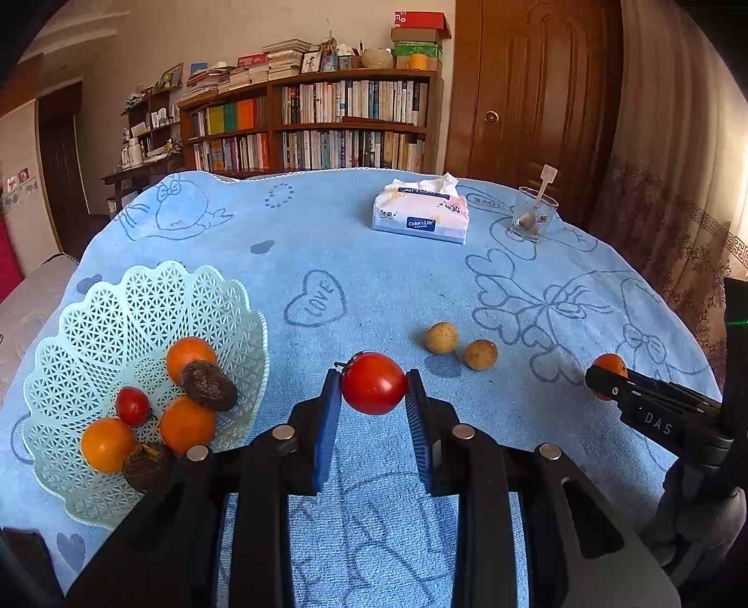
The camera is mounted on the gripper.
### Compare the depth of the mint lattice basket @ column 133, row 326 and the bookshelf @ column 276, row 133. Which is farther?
the bookshelf

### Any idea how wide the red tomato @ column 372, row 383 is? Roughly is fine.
3 centimeters

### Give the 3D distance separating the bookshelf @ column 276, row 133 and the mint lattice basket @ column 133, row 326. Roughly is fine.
148 centimeters

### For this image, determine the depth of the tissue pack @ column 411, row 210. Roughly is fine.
36 centimeters

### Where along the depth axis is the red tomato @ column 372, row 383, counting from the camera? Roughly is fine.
11 centimeters

